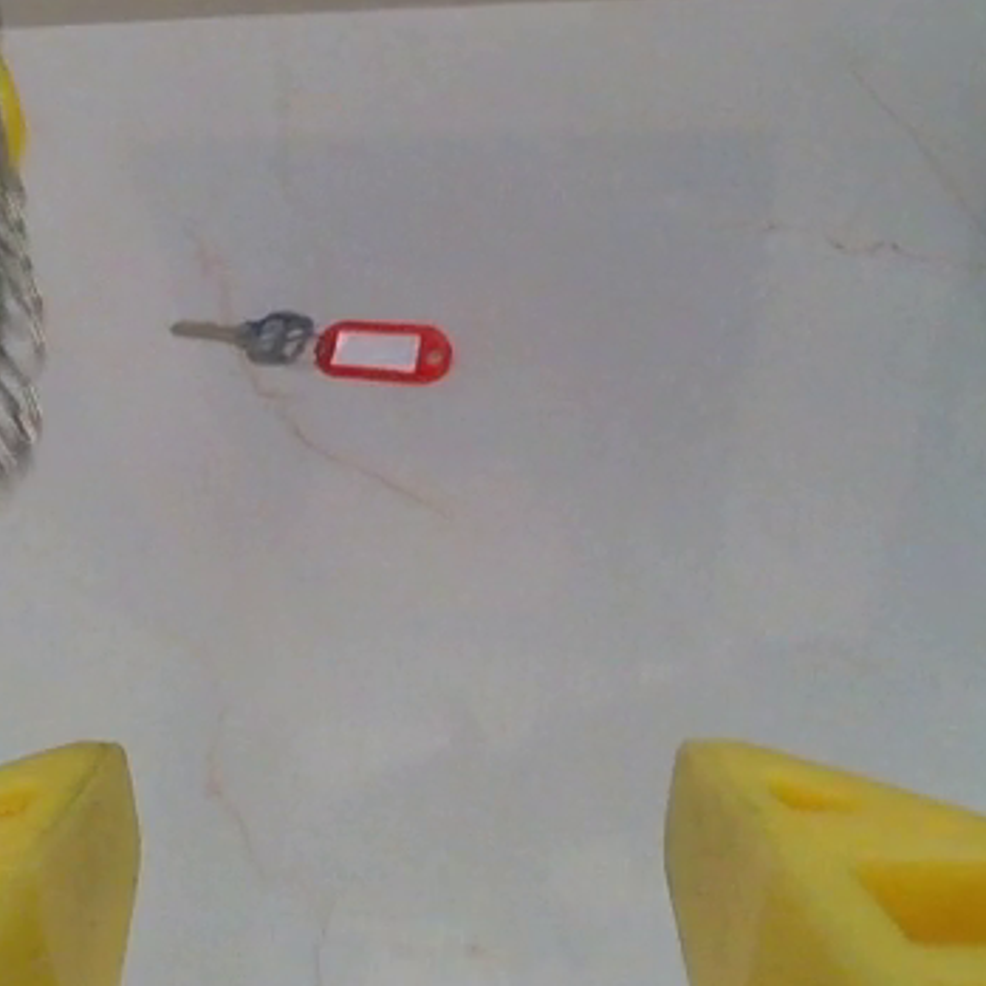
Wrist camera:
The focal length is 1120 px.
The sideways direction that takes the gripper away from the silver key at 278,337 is right.
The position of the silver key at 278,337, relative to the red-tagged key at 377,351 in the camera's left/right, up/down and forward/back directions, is 35 millimetres left, 5 millimetres up and 15 millimetres forward.
